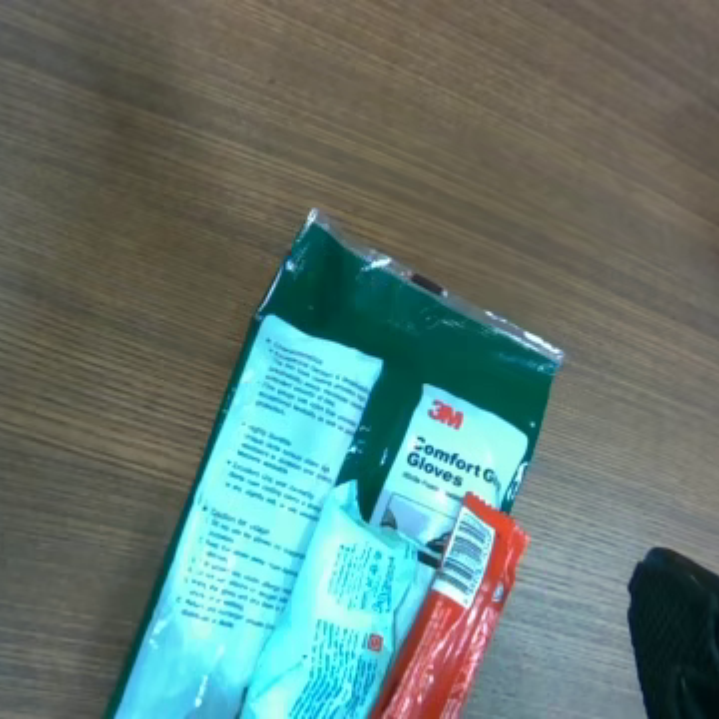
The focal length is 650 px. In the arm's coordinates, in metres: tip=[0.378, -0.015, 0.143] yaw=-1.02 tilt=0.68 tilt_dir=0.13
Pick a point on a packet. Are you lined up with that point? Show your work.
Packet: at (426, 686)
Where the gripper would land if lowered vertically: (156, 513)
Gap right in the picture ≈ 0.086 m
Gap up in the picture ≈ -0.054 m
Picture right, in the arm's axes = (cos(yaw), sin(yaw)) = (cos(-1.02), sin(-1.02)) = (0.523, -0.852)
Picture up, in the arm's axes = (-sin(yaw), cos(yaw)) = (0.852, 0.523)
Move = gap right × picture right + gap up × picture up = 0.086 × (0.523, -0.852) + (-0.054) × (0.852, 0.523) = (-0.001, -0.102) m
Goal = tip + move = (0.378, -0.015) + (-0.001, -0.102) = (0.377, -0.117) m
Distance to move = √((-0.001)² + (-0.102)²) = 0.102 m
Lined up (within 0.02 m)? 0.102 ≥ 0.02, so no
